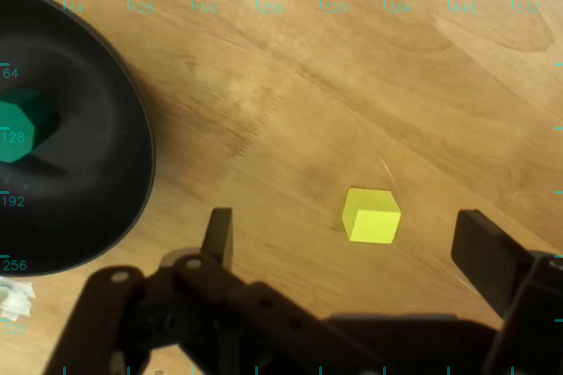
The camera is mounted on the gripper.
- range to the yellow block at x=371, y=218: 12.1 inches
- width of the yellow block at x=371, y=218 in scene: 1.7 inches
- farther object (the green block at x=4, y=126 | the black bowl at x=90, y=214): the black bowl
